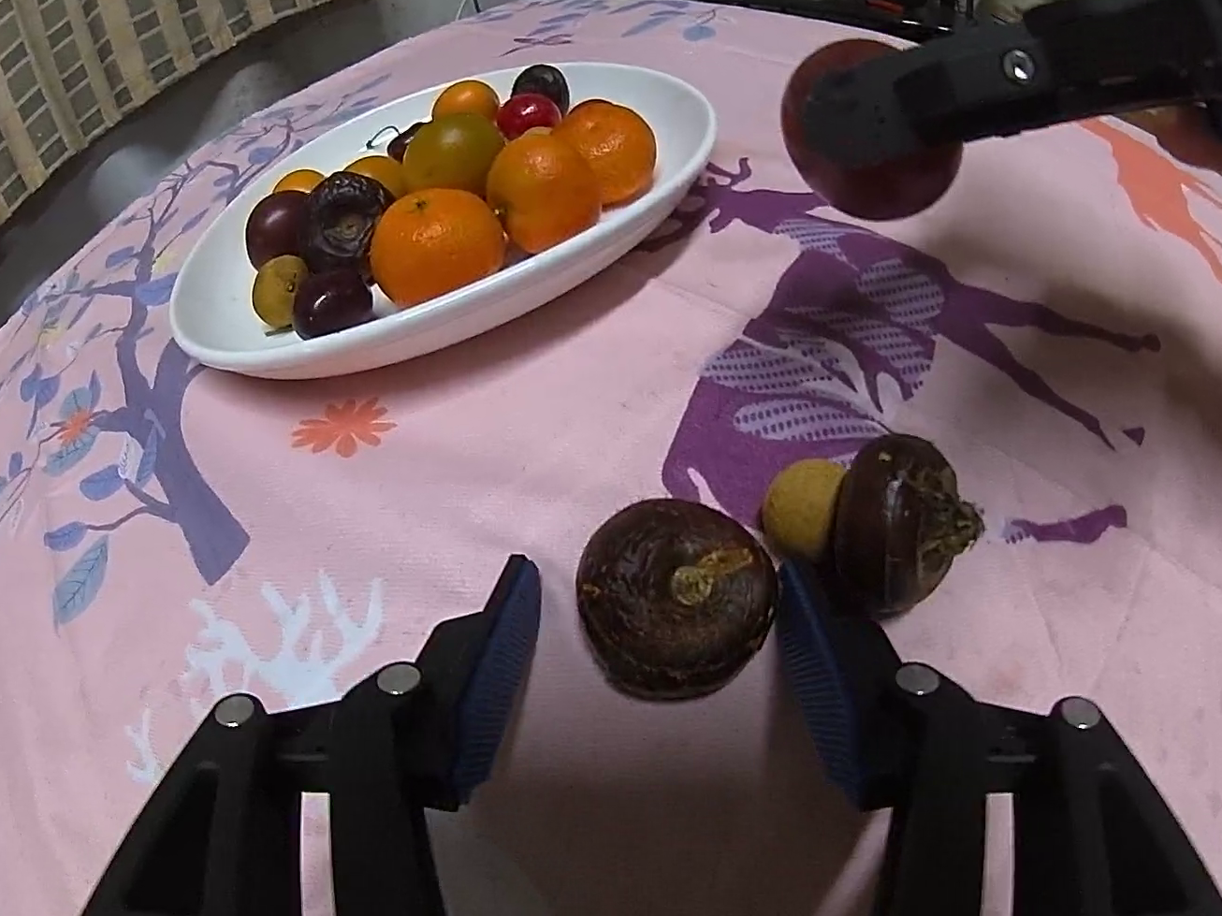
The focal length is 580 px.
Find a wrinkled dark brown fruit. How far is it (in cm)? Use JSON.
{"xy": [676, 590], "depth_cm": 10.7}
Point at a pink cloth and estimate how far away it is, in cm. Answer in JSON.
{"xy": [1112, 493], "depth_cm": 12.7}
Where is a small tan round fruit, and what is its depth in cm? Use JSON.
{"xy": [801, 498], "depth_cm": 12.0}
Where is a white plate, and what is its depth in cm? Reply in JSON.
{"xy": [213, 320], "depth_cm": 18.1}
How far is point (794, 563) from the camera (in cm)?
11.3
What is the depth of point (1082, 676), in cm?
9.9
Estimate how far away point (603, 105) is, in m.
0.204
